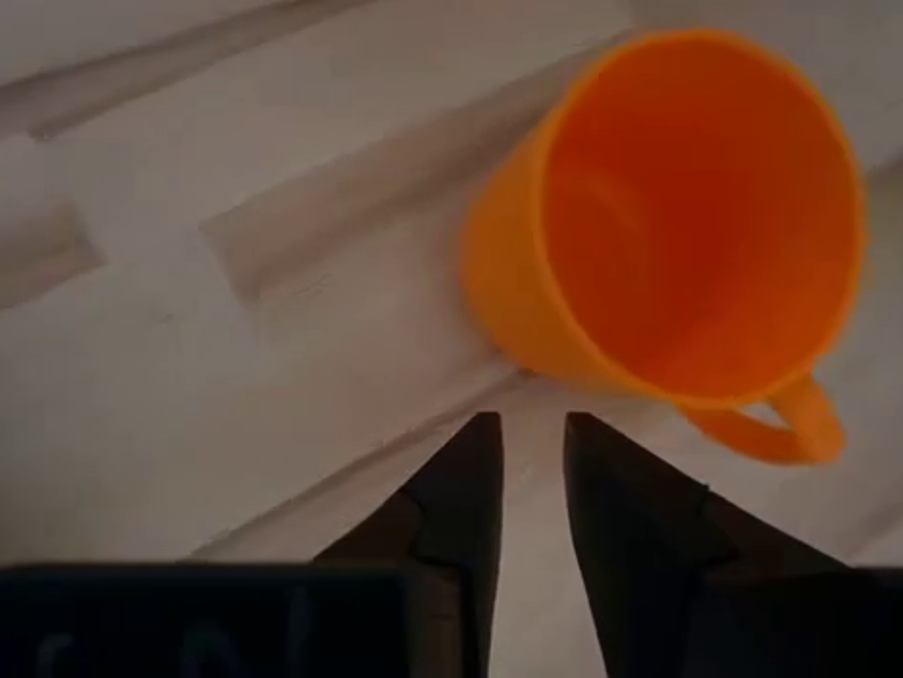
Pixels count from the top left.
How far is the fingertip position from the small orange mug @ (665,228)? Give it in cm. approx. 13.1cm
